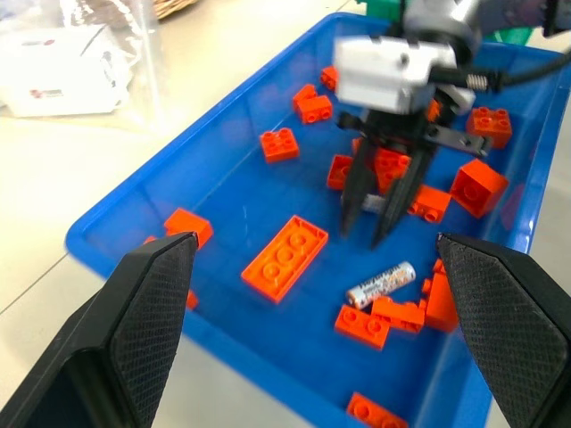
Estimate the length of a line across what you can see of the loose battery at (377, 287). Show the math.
True size ≈ 4.8 cm
Edge pixels: (348, 302), (414, 269)
Size in pixels = √((414 − 348)² + (302 − 269)²) = 74 px
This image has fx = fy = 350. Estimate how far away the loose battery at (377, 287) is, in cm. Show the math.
Distance = focal length × true size / size in pixels = 350 × 4.8 / 74 = 22.7 cm
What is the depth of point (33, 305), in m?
0.24
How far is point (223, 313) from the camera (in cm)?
22.3
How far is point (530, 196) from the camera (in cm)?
19.0
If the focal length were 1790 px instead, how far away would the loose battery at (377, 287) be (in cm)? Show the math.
Distance = focal length × true size / size in pixels = 1790 × 4.8 / 74 = 116.1 cm
